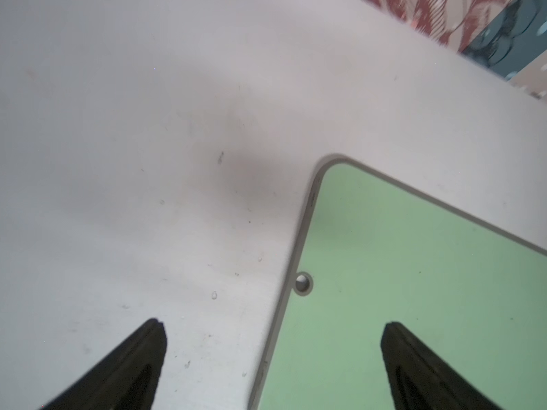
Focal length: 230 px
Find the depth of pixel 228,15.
23.6 centimeters
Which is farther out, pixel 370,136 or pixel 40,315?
pixel 370,136
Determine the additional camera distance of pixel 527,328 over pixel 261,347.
4.6 centimeters
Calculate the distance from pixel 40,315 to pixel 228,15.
28.9 centimeters
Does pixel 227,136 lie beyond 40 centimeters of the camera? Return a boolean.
false
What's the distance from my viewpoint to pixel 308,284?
19.5 centimeters
